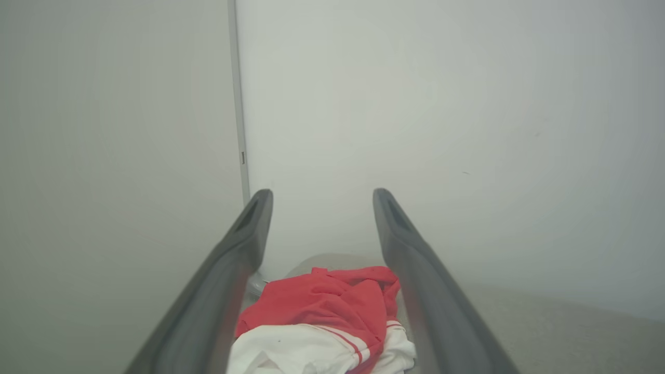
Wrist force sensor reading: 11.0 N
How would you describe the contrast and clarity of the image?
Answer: Low contrast and hazy
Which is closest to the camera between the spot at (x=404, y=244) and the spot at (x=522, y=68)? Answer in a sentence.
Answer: Between the spot at (x=404, y=244) and the spot at (x=522, y=68), the one closer to the camera is the spot at (x=404, y=244).
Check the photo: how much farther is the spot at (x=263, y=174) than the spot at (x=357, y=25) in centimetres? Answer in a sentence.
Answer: Taking the spot at (x=357, y=25) as the reference, the spot at (x=263, y=174) is farther away by 22.0 cm.
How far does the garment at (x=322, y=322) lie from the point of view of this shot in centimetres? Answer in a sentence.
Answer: Measured from the camera, the garment at (x=322, y=322) is 29.3 cm away.
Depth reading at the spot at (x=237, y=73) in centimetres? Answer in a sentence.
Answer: The estimated depth of the spot at (x=237, y=73) from the camera is 70.6 cm.
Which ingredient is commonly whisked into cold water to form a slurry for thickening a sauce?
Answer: Cornstarch
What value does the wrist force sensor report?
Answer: 11.0 N
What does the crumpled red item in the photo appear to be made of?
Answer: It appears to be made of soft fabric.
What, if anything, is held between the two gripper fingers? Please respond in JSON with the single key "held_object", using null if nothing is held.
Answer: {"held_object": null}
